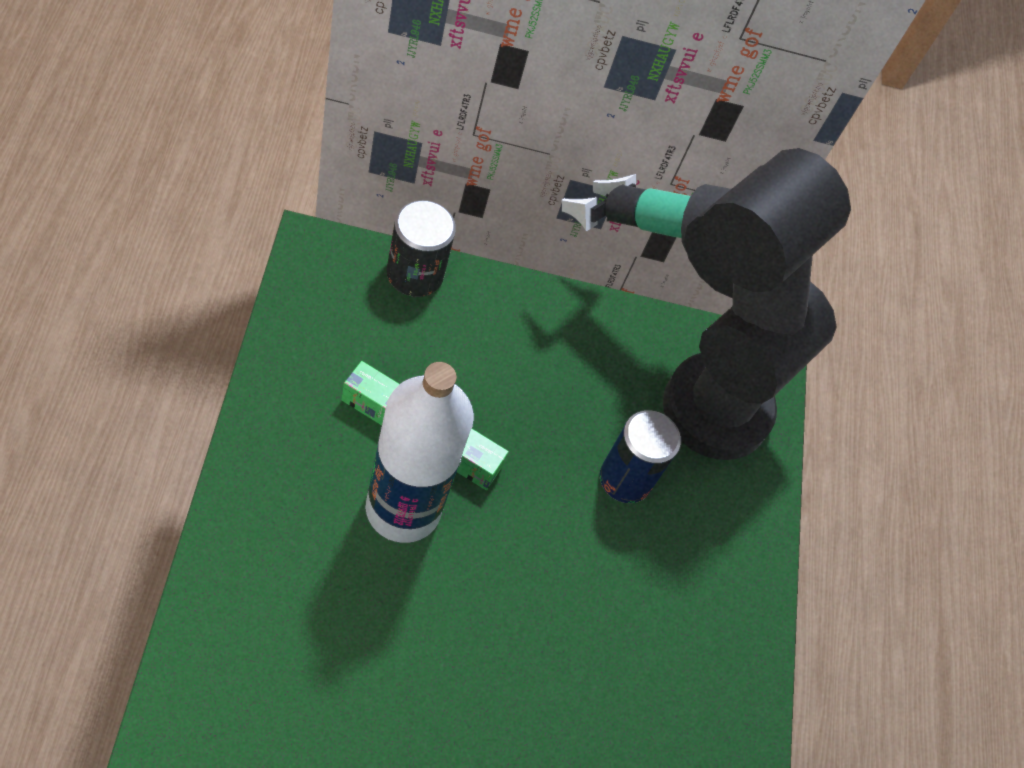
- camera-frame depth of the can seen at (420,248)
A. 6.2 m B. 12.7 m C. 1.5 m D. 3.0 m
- C
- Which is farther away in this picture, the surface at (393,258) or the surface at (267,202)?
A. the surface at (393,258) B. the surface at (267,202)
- B
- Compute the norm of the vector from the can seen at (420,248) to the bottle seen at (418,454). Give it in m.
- 0.4 m
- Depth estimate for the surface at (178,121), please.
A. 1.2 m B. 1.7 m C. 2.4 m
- C
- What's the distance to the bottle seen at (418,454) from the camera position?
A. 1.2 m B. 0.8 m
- A
